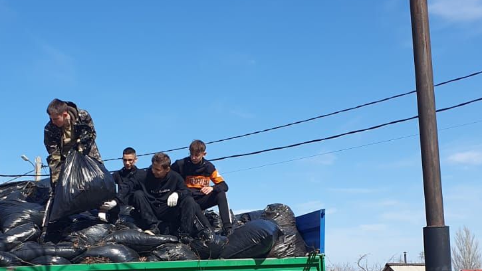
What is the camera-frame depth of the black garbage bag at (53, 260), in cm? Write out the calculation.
Edges: (30, 261), (70, 261)
Physical size across the view ≈ 39.7 cm
Apparent size = 70 − 30 = 40 px
Focal length ≈ 750 px
Distance = focal length × physical size ÷ apparent size = 750 × 39.7 ÷ 40 = 744.4 cm
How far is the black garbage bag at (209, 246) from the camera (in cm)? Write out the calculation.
Edges: (191, 248), (228, 239)
Physical size across the view ≈ 38.5 cm
Apparent size = √((228 − 191)² + (248 − 239)²) = 38 px
Distance = focal length × physical size ÷ apparent size = 750 × 38.5 ÷ 38 = 759.9 cm
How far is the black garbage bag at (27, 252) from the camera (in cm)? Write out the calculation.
Edges: (15, 256), (42, 245)
Physical size across the view ≈ 28.3 cm
Apparent size = √((42 − 15)² + (256 − 245)²) = 29 px
Distance = focal length × physical size ÷ apparent size = 750 × 28.3 ÷ 29 = 731.9 cm
